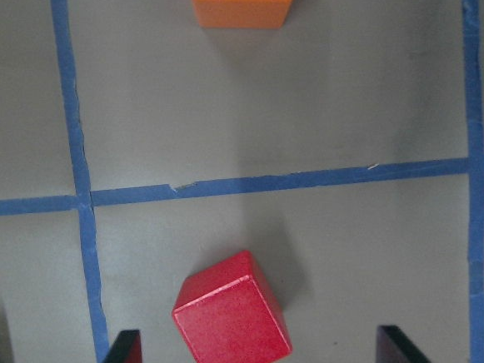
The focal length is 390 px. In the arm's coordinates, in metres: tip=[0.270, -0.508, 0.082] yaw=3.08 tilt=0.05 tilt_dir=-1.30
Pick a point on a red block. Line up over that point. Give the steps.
Red block: at (227, 313)
Spot straight below the gripper: (251, 301)
Gap right in the image ~ -0.014 m
Gap up in the image ~ -0.006 m
Image right, in the arm's axes = (cos(yaw), sin(yaw)) = (cos(3.08), sin(3.08)) = (-0.998, 0.062)
Image up, in the arm's axes = (-sin(yaw), cos(yaw)) = (-0.062, -0.998)
Move = gap right * image right + gap up * image up = -0.014 * (-0.998, 0.062) + (-0.006) * (-0.062, -0.998) = (0.014, 0.005) m
New position = tip + move = (0.270, -0.508) + (0.014, 0.005) = (0.284, -0.503) m
Distance to move = sqrt(0.014**2 + 0.005**2) = 0.015 m
Lined up before the move (within 0.02 m)? 0.015 < 0.02, so yes
